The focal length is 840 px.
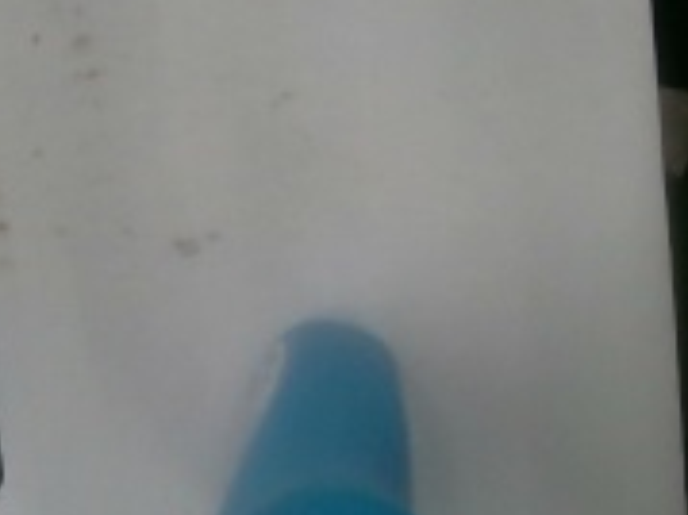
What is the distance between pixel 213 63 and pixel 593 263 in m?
0.14

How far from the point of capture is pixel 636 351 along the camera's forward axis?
0.962ft

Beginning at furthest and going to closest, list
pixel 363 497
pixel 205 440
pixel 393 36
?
pixel 205 440 > pixel 393 36 > pixel 363 497

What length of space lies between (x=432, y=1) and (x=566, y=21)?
44mm

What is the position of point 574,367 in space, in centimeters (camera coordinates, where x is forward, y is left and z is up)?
(29.3, -8.0, -3.8)

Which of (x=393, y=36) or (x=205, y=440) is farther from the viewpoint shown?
(x=205, y=440)

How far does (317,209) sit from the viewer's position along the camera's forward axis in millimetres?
282

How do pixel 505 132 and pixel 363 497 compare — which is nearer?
pixel 363 497

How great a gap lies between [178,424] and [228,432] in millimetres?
18

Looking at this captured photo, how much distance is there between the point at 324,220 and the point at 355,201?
0.040 ft

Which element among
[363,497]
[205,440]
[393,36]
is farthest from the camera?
[205,440]

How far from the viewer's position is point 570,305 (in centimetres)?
29.0

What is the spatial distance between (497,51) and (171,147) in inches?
4.38

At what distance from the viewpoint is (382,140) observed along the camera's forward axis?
0.916 ft

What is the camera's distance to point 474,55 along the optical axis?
0.28 m

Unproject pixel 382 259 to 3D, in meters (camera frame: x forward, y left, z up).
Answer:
(0.285, -0.013, -0.001)

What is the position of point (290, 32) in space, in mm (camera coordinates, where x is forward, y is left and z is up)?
(273, 18, 72)

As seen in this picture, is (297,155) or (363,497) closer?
(363,497)

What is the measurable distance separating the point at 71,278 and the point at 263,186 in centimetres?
7.4

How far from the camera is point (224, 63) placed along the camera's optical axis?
27.4cm

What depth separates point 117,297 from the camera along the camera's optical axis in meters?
0.29

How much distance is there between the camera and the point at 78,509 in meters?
0.30

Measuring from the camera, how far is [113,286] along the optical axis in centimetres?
28.5
